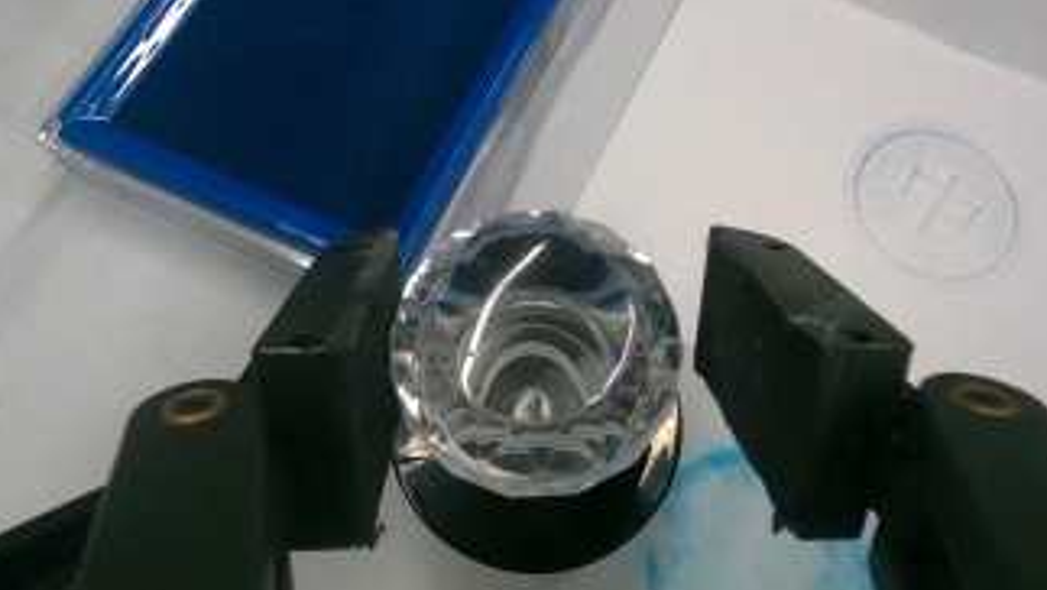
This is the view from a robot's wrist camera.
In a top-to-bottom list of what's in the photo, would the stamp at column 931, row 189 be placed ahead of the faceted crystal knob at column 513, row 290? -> yes
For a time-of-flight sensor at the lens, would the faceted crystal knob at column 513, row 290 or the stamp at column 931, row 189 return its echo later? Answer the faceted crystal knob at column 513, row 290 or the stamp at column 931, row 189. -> the stamp
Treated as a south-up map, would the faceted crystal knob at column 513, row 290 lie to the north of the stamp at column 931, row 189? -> yes
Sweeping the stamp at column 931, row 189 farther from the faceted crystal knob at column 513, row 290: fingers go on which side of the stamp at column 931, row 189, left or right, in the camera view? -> left
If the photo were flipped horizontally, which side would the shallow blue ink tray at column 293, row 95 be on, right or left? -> right
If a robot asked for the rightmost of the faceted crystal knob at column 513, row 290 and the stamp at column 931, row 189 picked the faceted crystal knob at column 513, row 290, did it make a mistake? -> yes
